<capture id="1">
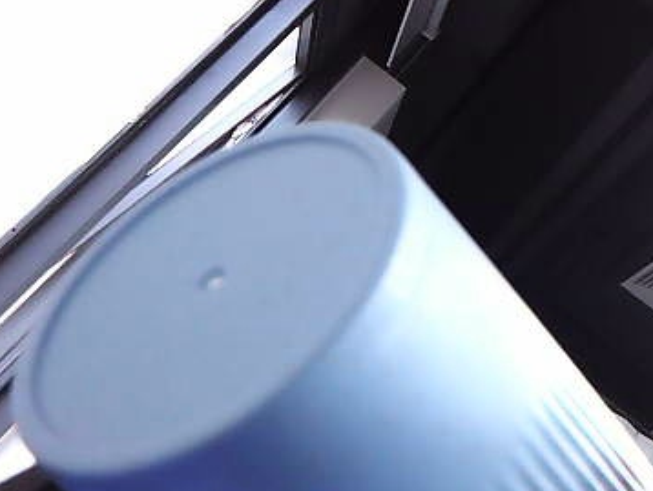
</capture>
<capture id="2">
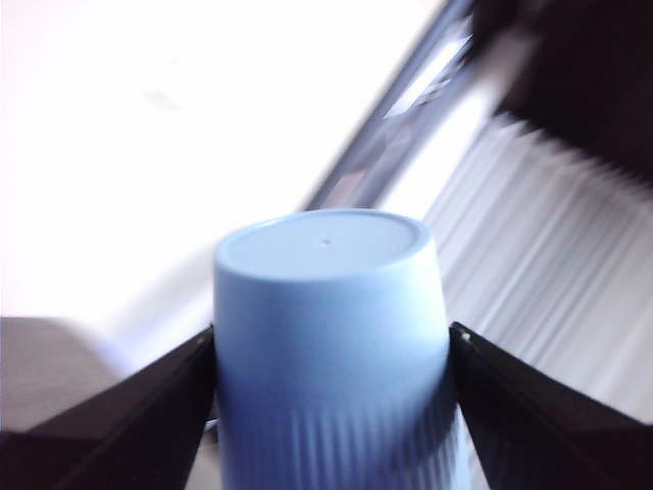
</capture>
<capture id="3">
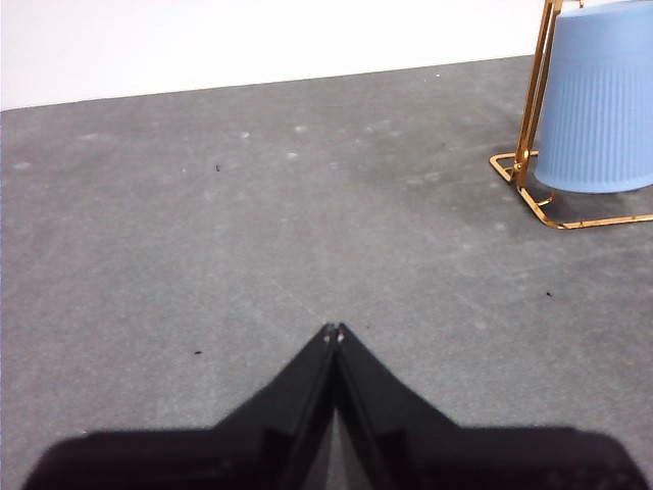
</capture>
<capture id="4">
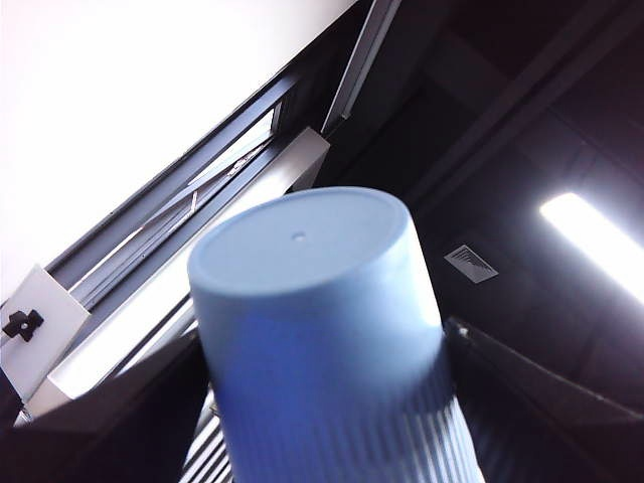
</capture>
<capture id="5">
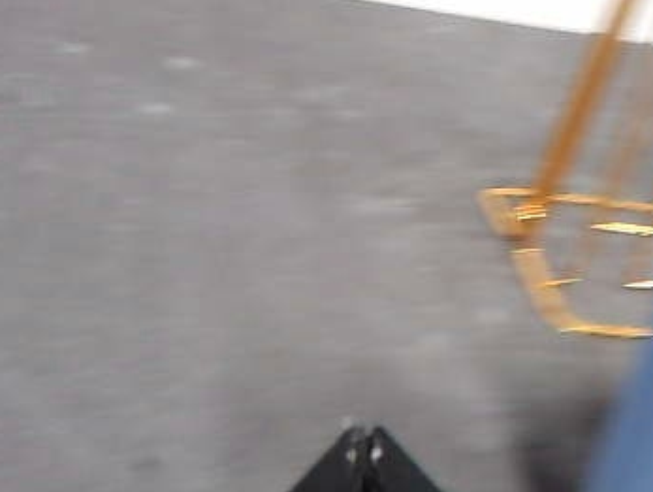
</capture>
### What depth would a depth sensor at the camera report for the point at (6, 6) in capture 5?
55.3 cm

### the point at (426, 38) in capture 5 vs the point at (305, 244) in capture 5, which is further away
the point at (426, 38) in capture 5

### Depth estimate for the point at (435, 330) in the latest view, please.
36.1 cm

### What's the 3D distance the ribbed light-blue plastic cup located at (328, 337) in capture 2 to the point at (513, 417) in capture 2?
4.1 cm

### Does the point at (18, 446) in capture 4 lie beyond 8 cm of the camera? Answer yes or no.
no

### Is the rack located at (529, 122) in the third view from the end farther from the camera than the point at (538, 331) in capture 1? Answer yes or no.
yes

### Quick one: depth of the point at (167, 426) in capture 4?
10.1 cm

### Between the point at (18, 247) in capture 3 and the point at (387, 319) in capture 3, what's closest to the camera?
the point at (387, 319) in capture 3

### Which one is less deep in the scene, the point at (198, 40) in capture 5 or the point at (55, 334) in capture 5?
the point at (55, 334) in capture 5

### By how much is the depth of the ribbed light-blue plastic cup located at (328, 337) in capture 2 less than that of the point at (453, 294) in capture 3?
20.4 cm

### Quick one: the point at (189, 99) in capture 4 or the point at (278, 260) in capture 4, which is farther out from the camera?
the point at (189, 99) in capture 4

